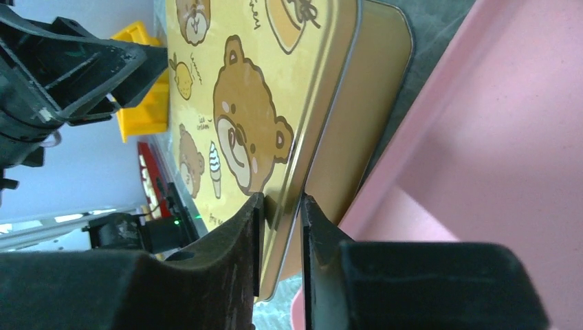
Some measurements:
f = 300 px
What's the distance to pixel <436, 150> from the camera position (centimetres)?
Approx. 13.9 cm
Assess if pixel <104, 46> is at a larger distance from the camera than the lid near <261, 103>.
Yes
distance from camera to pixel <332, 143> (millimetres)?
Approx. 136 mm
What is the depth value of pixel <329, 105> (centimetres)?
Approx. 12.0 cm
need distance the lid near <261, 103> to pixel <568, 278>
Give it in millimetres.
Approx. 139 mm
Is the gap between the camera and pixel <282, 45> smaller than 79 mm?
No
